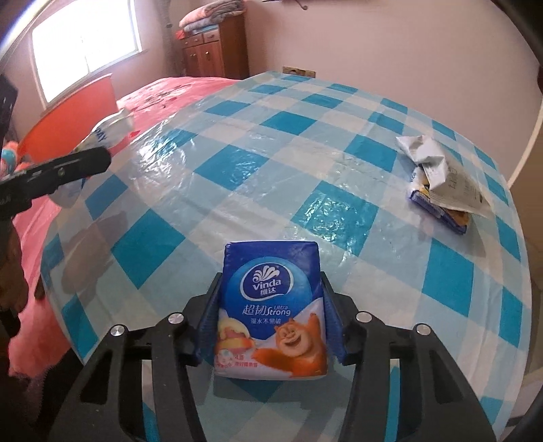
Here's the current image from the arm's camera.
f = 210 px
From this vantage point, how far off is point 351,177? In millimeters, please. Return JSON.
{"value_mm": 185}
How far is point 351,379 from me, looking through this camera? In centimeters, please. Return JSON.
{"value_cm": 8.9}
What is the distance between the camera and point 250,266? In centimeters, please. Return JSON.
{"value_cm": 10.6}
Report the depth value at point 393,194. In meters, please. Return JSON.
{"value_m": 0.172}
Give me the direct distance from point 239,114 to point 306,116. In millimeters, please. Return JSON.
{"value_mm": 97}
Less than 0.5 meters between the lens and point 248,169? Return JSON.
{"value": true}
